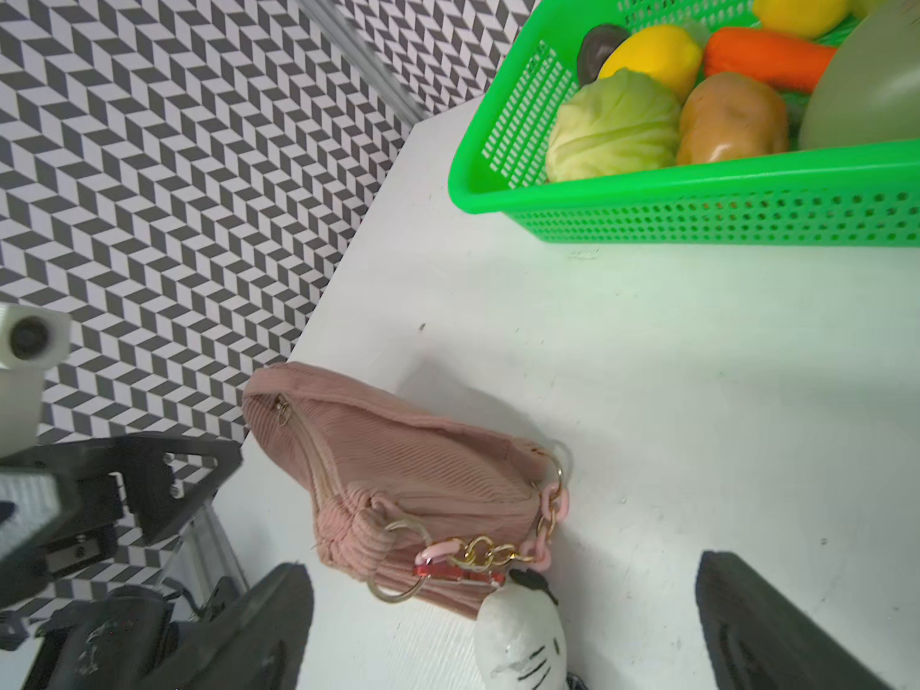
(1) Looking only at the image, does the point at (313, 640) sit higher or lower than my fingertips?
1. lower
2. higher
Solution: 1. lower
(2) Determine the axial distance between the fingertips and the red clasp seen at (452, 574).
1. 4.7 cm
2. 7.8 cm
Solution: 2. 7.8 cm
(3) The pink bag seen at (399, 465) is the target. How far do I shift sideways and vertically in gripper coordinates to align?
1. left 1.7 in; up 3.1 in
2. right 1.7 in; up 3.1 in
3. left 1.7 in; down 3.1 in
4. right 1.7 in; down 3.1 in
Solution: 3. left 1.7 in; down 3.1 in
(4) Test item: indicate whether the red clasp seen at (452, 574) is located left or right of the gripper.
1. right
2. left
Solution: 2. left
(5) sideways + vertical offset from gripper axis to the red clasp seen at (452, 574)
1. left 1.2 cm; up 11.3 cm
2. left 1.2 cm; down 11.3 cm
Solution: 2. left 1.2 cm; down 11.3 cm
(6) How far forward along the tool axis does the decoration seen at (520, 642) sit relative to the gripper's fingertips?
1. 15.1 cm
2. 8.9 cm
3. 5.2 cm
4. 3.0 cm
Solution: 3. 5.2 cm
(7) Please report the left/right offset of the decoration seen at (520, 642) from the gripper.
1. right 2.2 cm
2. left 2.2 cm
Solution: 1. right 2.2 cm
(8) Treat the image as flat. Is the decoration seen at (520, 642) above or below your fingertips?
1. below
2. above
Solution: 1. below
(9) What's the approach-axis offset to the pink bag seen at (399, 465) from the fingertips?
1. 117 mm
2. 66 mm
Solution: 1. 117 mm
